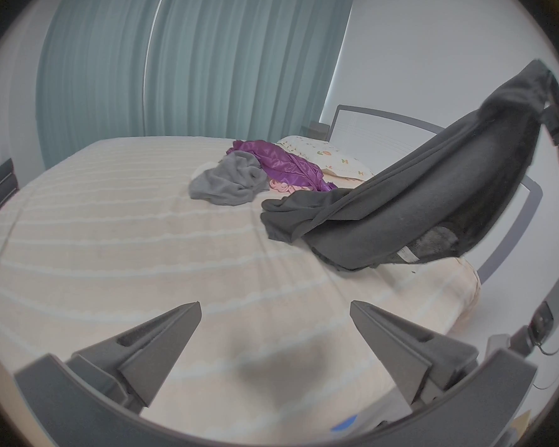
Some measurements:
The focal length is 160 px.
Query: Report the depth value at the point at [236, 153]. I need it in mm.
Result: 413
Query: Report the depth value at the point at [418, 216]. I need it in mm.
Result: 155
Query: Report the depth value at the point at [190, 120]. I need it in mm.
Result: 1182
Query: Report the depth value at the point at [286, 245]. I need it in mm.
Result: 336
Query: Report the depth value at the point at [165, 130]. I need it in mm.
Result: 1159
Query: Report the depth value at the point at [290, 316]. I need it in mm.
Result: 217
